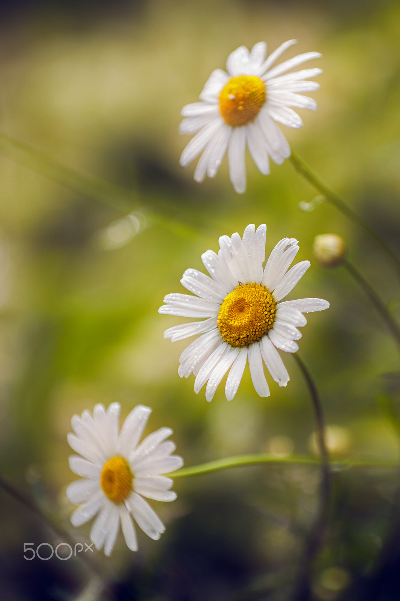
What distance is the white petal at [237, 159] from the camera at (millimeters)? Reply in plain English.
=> From the viewpoint of this photo, the white petal at [237, 159] is 148 millimeters away.
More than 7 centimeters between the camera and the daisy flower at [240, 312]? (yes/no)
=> yes
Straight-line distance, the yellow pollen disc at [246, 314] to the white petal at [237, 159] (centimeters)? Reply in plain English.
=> A straight line from the yellow pollen disc at [246, 314] to the white petal at [237, 159] would be 4.6 centimeters long.
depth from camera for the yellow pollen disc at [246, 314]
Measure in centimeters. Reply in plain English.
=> From the lens, the yellow pollen disc at [246, 314] is about 12.4 centimeters away.
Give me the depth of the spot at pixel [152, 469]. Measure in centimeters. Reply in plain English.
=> The z-distance from the camera to the spot at pixel [152, 469] is 12.4 centimeters.
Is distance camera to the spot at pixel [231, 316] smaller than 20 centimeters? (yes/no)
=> yes
